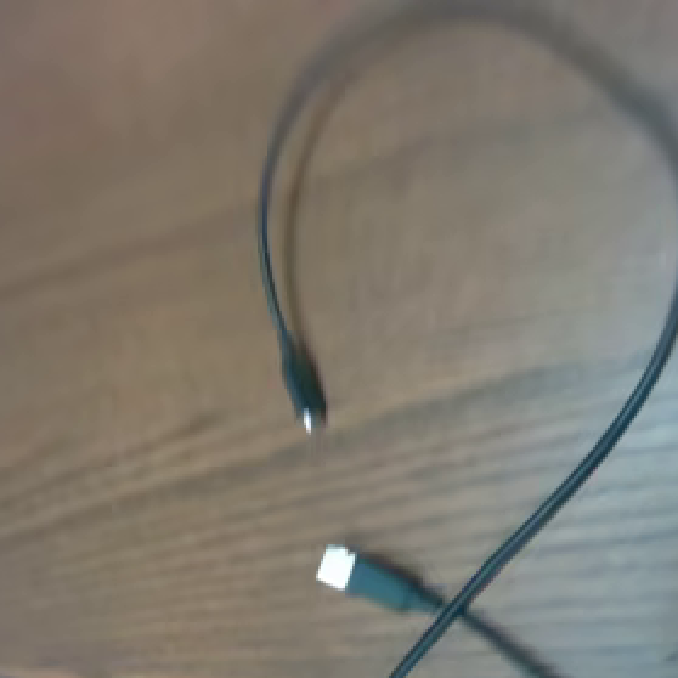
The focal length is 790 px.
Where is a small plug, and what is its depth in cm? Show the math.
Pixel: (351, 572)
Endpoints: (321, 560), (439, 606)
Apparent size = sqrt((439 - 321)^2 + (606 - 560)^2) = 127 px
Real size: about 5.0 cm
Depth = focal length * real size / apparent size = 790 * 5.0 / 127 = 31.1 cm
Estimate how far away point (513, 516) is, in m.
0.295
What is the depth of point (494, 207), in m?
0.303
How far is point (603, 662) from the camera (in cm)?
27.7
